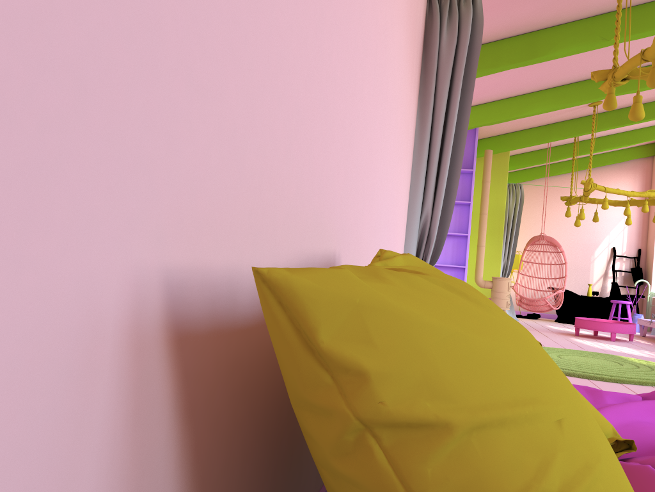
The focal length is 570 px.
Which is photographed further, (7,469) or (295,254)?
(295,254)

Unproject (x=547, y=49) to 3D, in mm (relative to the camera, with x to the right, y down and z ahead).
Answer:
(2092, -1924, 5386)

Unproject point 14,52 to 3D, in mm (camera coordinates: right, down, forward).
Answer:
(-233, -148, 422)

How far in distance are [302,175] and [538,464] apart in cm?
74

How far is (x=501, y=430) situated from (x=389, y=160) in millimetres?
2077

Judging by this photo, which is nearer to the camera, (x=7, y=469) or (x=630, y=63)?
(x=7, y=469)

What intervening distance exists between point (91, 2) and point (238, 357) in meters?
0.58

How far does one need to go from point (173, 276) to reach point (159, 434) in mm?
192

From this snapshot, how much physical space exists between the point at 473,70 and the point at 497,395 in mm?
3550

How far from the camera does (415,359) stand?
2.15 feet

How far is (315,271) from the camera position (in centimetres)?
64

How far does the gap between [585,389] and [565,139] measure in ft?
31.8

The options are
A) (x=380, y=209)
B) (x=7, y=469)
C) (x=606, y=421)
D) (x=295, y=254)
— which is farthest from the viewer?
(x=380, y=209)

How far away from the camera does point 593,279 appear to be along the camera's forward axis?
1289cm

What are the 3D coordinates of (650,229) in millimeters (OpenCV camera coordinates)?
(7142, -520, 12554)

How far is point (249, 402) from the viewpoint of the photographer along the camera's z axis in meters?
0.99

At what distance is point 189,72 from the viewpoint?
687mm

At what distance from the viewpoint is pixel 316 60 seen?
125 cm

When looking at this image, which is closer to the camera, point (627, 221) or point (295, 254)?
point (295, 254)

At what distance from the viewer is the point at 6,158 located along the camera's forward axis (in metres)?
0.42

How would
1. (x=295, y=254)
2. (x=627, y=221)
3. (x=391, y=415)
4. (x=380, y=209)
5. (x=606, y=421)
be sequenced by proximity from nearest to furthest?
(x=391, y=415) → (x=295, y=254) → (x=606, y=421) → (x=380, y=209) → (x=627, y=221)

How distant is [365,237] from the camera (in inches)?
83.6

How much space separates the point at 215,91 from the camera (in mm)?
765
